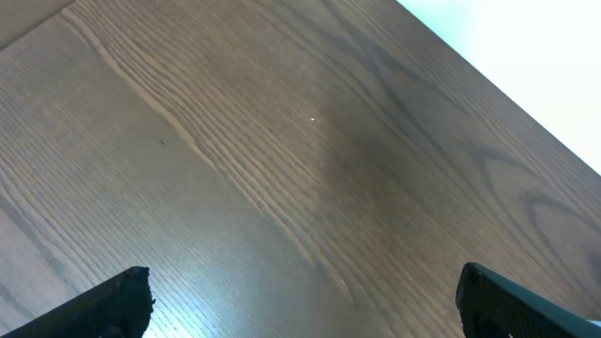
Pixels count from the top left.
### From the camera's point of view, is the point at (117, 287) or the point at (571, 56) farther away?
The point at (571, 56)

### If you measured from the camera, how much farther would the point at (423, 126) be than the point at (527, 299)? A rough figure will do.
37 centimeters

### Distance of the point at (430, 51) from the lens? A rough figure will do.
46 centimeters

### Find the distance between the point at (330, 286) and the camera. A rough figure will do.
37 centimeters

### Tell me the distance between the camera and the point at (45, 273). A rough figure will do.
34 centimeters

